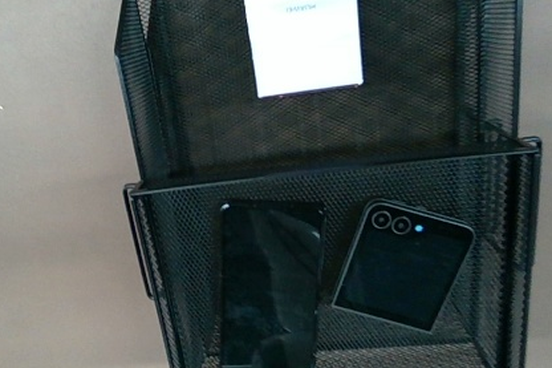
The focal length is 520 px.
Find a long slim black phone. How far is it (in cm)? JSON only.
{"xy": [268, 298], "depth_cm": 36.6}
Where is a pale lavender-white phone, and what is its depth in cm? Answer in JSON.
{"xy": [303, 24], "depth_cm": 34.5}
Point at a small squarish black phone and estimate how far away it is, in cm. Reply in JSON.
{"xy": [402, 267], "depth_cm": 33.6}
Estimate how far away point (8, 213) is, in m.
0.52
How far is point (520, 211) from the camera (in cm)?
31.9
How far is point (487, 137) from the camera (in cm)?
36.0
